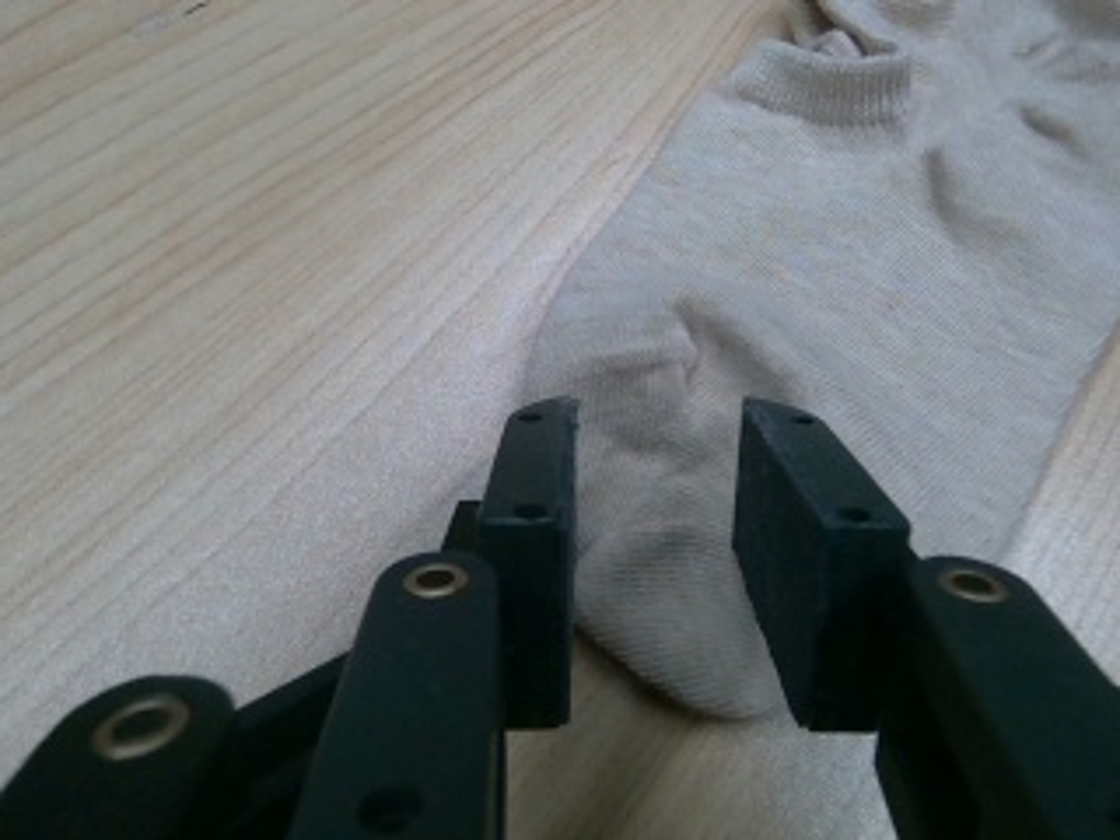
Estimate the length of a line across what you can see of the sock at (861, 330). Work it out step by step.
True span ≈ 8.4 cm
Edges: (620, 210), (1058, 429)
Span in the image = √((1058 - 620)² + (429 - 210)²) = 490 px
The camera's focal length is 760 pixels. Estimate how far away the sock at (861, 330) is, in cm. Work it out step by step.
Distance from the camera = focal length · true span / span in the image = 760 · 8.4 / 490 = 13.0 cm
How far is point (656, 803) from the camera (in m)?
0.10
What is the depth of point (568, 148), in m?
0.15
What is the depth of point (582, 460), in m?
0.10
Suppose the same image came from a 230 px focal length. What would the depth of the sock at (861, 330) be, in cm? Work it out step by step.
Distance from the camera = focal length · true span / span in the image = 230 · 8.4 / 490 = 3.9 cm
